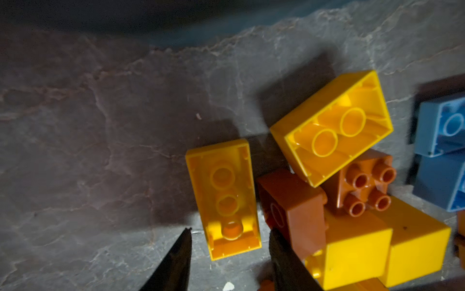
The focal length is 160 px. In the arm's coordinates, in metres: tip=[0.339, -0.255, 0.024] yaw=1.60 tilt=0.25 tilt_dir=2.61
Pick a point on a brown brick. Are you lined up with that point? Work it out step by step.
Brown brick: pixel (294, 201)
Where the gripper would land: (229, 239)
Offset right in the picture ~ 0.029 m
Offset up in the picture ~ 0.030 m
Picture right, in the arm's axes = (cos(yaw), sin(yaw)) = (cos(1.60), sin(1.60)) = (-0.029, 1.000)
Picture up, in the arm's axes = (-sin(yaw), cos(yaw)) = (-1.000, -0.029)
Move = offset right * picture right + offset up * picture up = 0.029 * (-0.029, 1.000) + 0.030 * (-1.000, -0.029) = (-0.031, 0.028) m
New position = tip + move = (0.339, -0.255) + (-0.031, 0.028) = (0.308, -0.227) m
Distance to move = sqrt((-0.031)**2 + 0.028**2) = 0.042 m
Lined up (within 0.02 m)? 0.042 >= 0.02, so no
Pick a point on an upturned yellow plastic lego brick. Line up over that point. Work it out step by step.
Upturned yellow plastic lego brick: pixel (224, 196)
Where the gripper would land: (229, 239)
Offset right in the picture ~ -0.003 m
Offset up in the picture ~ 0.027 m
Picture right, in the arm's axes = (cos(yaw), sin(yaw)) = (cos(1.60), sin(1.60)) = (-0.029, 1.000)
Picture up, in the arm's axes = (-sin(yaw), cos(yaw)) = (-1.000, -0.029)
Move = offset right * picture right + offset up * picture up = -0.003 * (-0.029, 1.000) + 0.027 * (-1.000, -0.029) = (-0.027, -0.004) m
New position = tip + move = (0.339, -0.255) + (-0.027, -0.004) = (0.312, -0.259) m
Distance to move = sqrt((-0.027)**2 + (-0.004)**2) = 0.027 m
Lined up before moving (within 0.02 m)? 0.027 >= 0.02, so no
